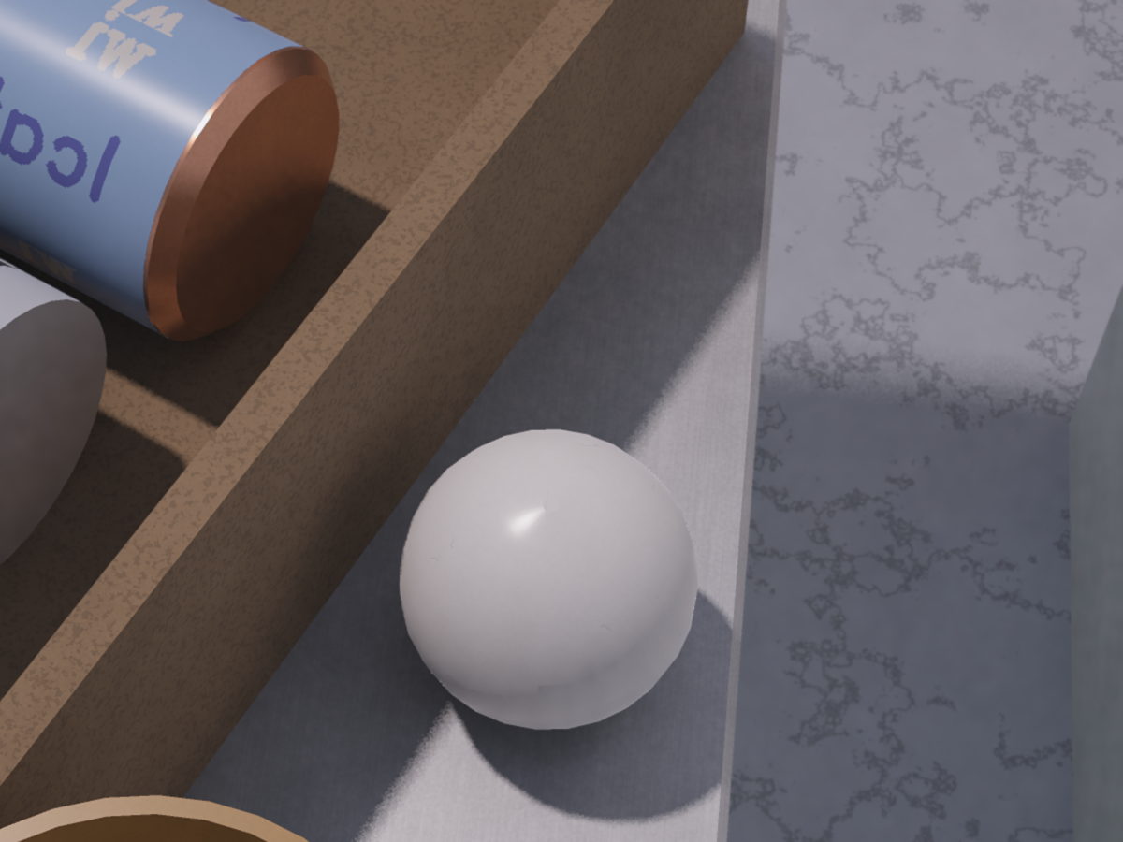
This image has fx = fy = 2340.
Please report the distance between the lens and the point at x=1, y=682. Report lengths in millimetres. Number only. 460
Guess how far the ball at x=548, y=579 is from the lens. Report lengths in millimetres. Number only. 417
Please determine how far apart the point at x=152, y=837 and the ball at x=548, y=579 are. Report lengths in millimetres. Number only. 90
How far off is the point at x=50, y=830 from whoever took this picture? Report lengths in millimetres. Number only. 355
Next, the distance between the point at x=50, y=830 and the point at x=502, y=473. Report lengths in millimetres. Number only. 112
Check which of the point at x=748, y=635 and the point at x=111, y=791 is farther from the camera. point at x=748, y=635
